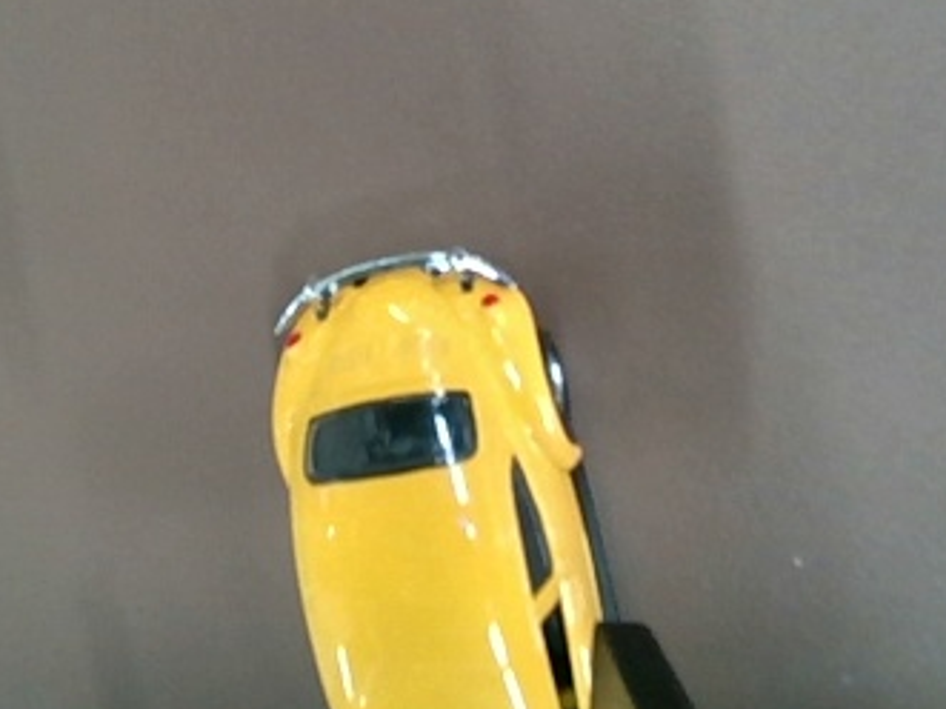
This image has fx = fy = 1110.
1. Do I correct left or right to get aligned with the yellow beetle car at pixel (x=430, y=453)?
Right.
